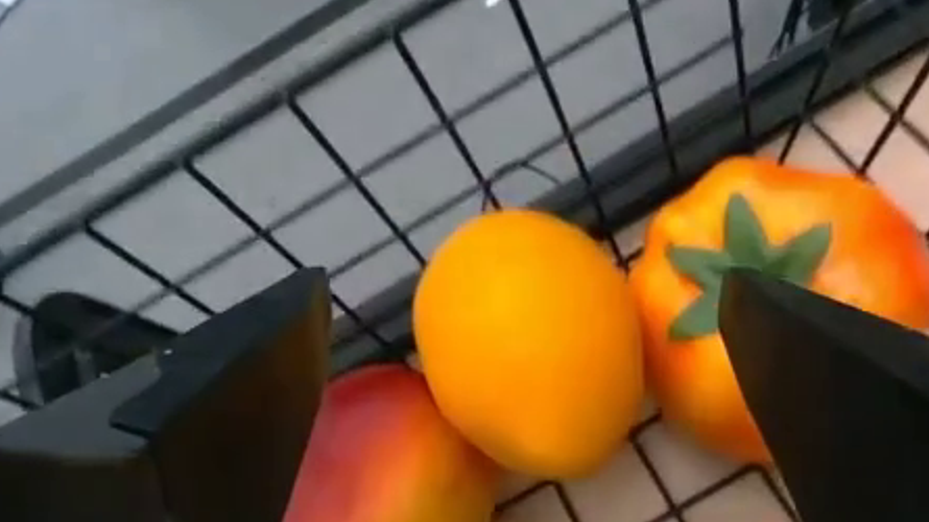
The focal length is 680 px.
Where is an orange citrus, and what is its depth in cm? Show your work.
Pixel: (529, 341)
Edges: (528, 211), (528, 475)
Size in the image = 475 - 211 = 264 px
True size ~ 6.6 cm
Depth = focal length * true size / size in the image = 680 * 6.6 / 264 = 17.0 cm
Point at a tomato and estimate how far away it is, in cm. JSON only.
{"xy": [869, 253], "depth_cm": 16.0}
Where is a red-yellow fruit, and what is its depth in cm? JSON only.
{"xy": [389, 468], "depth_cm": 17.0}
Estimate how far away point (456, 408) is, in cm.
16.3
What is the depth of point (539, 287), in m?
0.162
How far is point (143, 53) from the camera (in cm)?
167.3
